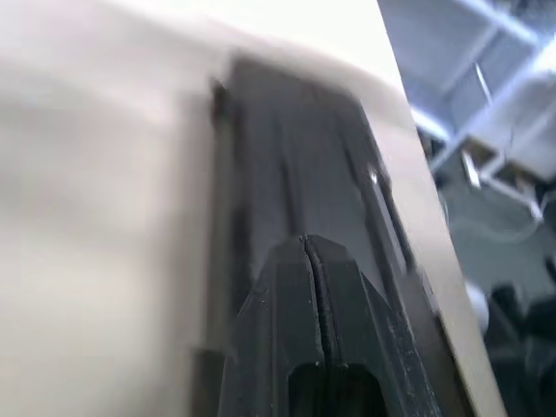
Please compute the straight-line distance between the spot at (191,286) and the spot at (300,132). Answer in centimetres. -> It's about 9.9 cm.
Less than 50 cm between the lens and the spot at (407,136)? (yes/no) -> yes
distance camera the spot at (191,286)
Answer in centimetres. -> That's 12.9 cm.
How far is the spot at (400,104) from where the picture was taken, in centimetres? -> About 32.2 cm from the camera.
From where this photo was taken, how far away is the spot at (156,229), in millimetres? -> Somewhere near 135 mm.
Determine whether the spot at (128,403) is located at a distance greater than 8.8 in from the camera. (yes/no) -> no
